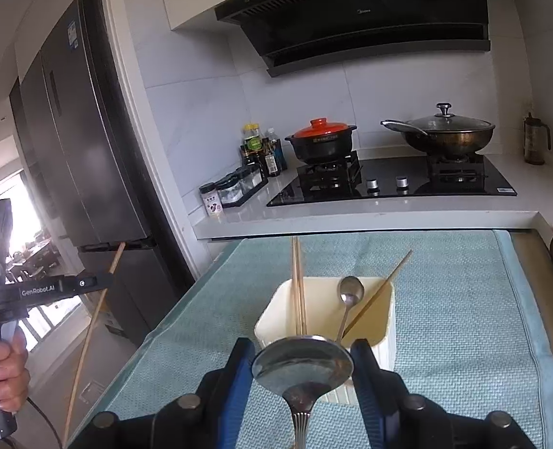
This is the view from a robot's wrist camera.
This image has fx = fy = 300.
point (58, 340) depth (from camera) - 216 cm
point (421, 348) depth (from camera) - 38 cm
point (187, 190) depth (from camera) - 99 cm
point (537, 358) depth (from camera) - 27 cm
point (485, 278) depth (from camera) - 46 cm
